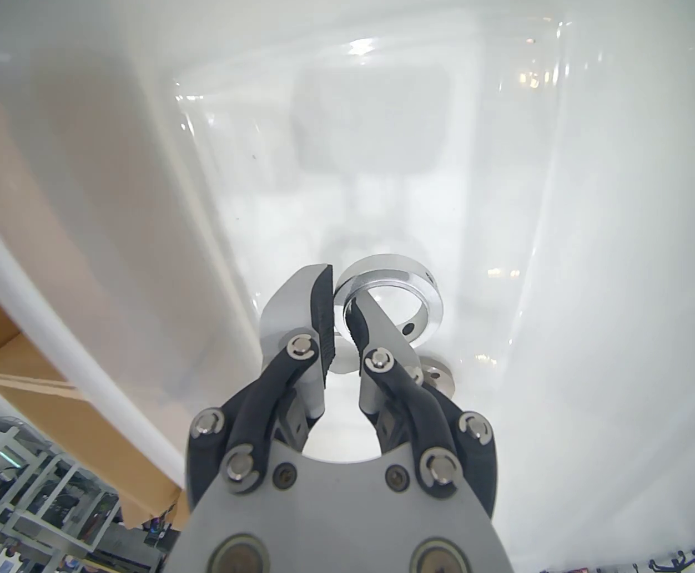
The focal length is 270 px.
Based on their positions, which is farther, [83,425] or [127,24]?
[83,425]

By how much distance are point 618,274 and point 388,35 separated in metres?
0.171

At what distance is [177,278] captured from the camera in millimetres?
131

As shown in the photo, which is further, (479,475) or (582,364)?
(582,364)

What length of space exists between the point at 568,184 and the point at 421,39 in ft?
0.306

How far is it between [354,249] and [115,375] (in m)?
0.122

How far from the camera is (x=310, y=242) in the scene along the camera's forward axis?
0.505 ft

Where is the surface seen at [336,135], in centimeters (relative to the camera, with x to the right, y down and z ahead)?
(-0.5, -7.1, 12.4)

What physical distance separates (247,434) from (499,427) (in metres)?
0.243

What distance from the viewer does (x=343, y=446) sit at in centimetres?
26.6

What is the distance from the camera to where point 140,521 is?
346 mm

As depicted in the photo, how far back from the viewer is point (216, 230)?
0.154m

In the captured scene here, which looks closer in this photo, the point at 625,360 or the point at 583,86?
the point at 583,86

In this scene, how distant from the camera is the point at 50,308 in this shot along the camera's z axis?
73 mm

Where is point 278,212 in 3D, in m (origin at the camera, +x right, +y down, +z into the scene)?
(-0.038, -0.041, 0.146)

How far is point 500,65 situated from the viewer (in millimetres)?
104

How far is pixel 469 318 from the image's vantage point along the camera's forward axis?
17.1cm

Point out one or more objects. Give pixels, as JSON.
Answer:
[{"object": "silver metal ring", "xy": [401, 283]}]
